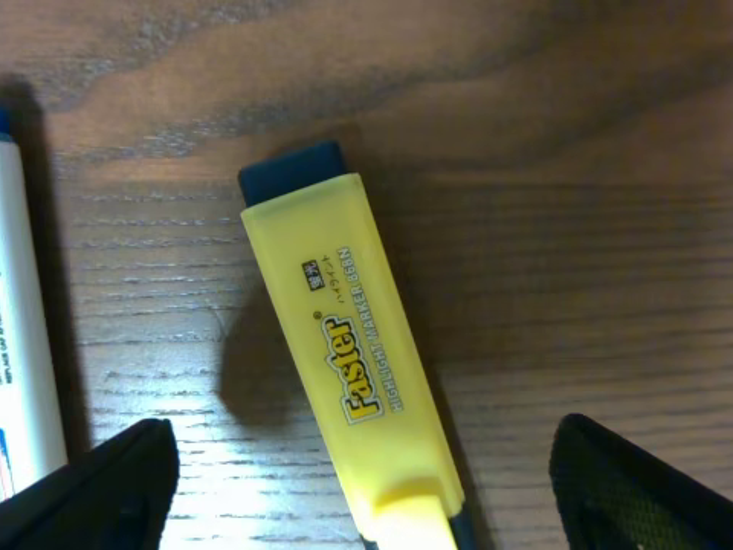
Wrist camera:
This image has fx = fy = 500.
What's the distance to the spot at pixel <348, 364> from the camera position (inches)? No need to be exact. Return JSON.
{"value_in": 4}
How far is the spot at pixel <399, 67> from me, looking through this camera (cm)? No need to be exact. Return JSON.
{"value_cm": 11}
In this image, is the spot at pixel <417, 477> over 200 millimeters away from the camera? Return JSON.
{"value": false}
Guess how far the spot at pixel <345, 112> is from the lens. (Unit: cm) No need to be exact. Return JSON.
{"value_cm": 11}
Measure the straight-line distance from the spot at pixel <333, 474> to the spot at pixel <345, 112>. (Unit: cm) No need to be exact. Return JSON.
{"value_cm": 8}
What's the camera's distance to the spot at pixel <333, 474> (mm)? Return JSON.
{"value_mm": 118}
